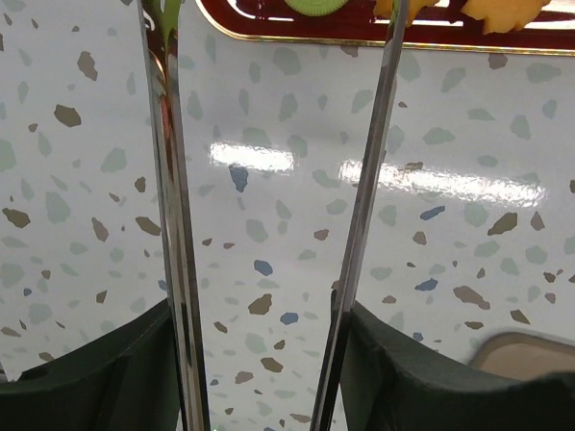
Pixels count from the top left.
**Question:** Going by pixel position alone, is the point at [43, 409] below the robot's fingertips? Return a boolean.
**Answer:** True.

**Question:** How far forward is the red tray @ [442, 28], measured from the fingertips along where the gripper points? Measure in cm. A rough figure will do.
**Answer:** Approximately 12 cm.

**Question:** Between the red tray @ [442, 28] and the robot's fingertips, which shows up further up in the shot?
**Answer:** The red tray @ [442, 28].

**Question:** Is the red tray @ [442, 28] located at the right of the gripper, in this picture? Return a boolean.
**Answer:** true

